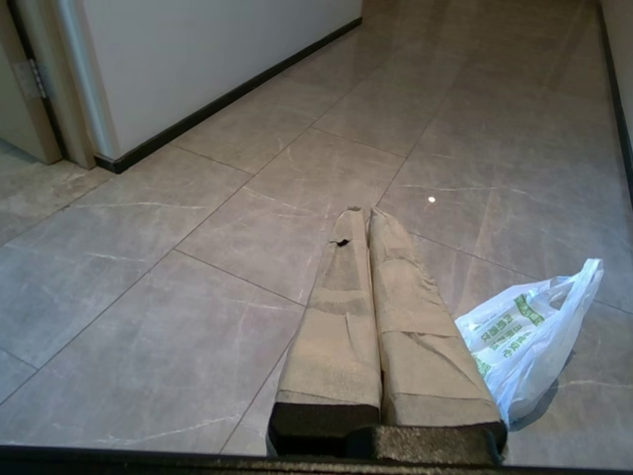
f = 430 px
Q1. If I'm looking through this camera, how far away is the trash bag at (529, 336)?
A1. around 81 cm

Q2. Farther one, the point at (380, 103) or the point at (490, 51)?
A2. the point at (490, 51)

Q3. How far does the point at (525, 189) lie from the point of view of this shot?
A3. around 152 cm

Q4. Camera-to-point at (72, 289) range?
A4. around 100 cm

Q5. Depth of the point at (174, 437) from the viewer?
A5. around 77 cm

